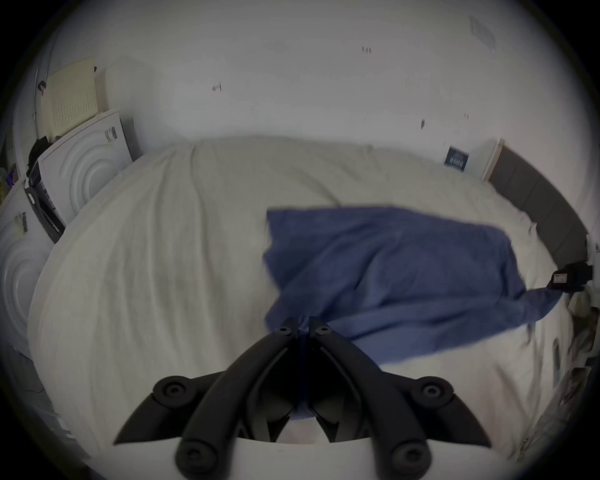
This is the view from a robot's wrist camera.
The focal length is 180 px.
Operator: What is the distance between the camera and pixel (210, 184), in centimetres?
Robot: 35.9 cm.
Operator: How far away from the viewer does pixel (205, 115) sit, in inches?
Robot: 25.7 in.
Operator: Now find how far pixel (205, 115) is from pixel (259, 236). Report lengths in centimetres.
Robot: 83.4 cm.
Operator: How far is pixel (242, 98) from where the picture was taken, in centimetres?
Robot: 60.6 cm.
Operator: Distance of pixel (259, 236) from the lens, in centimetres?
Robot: 25.6 cm.
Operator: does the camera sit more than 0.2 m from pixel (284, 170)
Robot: Yes.
